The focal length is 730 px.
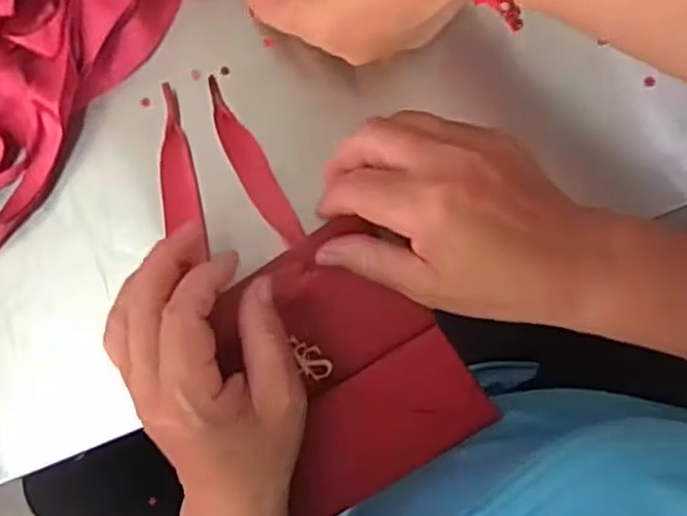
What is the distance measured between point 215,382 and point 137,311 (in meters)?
0.048

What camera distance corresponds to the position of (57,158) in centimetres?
37.7

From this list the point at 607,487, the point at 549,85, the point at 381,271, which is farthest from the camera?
the point at 549,85

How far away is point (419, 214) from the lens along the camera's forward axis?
0.312 m

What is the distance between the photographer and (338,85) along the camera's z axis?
42.5cm

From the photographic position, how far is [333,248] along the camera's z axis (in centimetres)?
35.6

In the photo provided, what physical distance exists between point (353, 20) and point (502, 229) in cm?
11.3

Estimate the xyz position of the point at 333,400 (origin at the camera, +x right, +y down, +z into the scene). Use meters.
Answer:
(-0.005, 0.075, 0.382)

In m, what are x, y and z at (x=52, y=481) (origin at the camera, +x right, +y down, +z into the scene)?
(-0.253, 0.194, 0.615)

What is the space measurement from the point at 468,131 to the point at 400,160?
0.121 feet

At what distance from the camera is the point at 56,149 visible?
37.6 cm

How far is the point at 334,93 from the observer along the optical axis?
16.94 inches

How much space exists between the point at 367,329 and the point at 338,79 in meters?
0.147

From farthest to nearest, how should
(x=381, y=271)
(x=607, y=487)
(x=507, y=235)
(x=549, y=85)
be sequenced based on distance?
(x=549, y=85)
(x=381, y=271)
(x=507, y=235)
(x=607, y=487)

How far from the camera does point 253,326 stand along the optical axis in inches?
12.78

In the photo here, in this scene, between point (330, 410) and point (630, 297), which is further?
point (330, 410)

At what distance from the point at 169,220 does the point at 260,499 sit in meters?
0.149

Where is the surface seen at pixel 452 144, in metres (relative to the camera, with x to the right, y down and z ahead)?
(0.048, -0.050, 0.331)

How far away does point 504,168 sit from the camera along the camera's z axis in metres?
0.327

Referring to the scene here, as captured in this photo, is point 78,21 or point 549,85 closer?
point 78,21

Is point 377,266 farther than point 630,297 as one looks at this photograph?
Yes

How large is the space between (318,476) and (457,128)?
19.2cm

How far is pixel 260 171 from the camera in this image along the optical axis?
384mm
